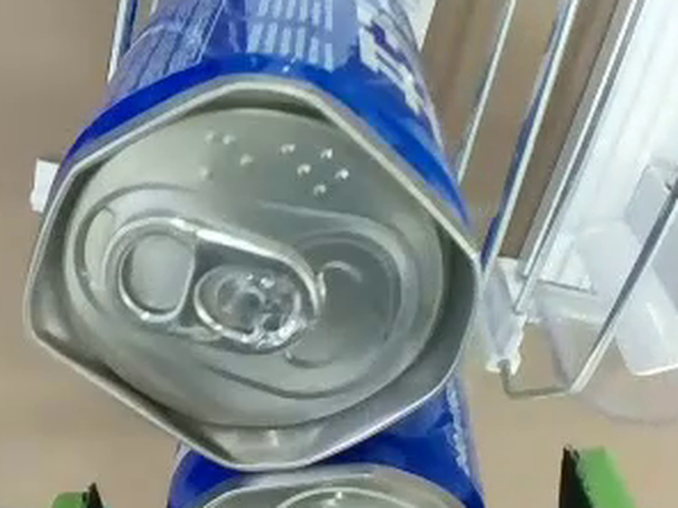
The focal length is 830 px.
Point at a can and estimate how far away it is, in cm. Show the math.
Location: (257, 262)
Endpoints: (110, 98), (465, 326)
Span in the image = √((465 - 110)² + (326 - 98)²) = 422 px
Actual span ≈ 4.8 cm
Distance from the camera = focal length · actual span / span in the image = 830 · 4.8 / 422 = 9.4 cm
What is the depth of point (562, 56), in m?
0.217
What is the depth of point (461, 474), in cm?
11.9
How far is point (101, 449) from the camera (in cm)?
30.4
